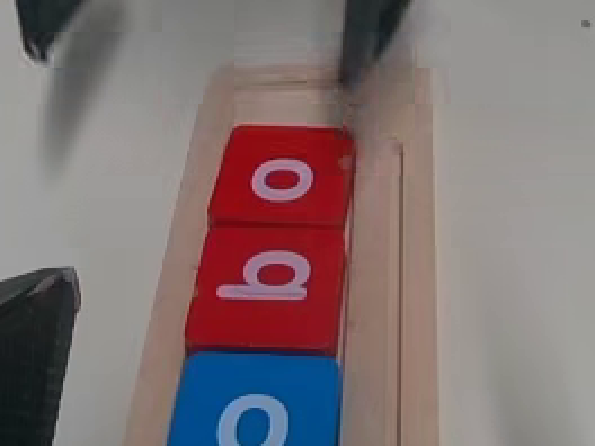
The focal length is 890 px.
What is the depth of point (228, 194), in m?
0.20
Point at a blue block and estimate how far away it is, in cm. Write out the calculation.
Position in the image: (258, 415)
Opposite edges: (169, 430), (336, 443)
Size in pixels = √((336 - 169)² + (443 - 430)²) = 168 px
True size ≈ 3.1 cm
Distance = focal length · true size / size in pixels = 890 · 3.1 / 168 = 16.4 cm
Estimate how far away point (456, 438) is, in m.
0.17
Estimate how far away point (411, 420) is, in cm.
16.8
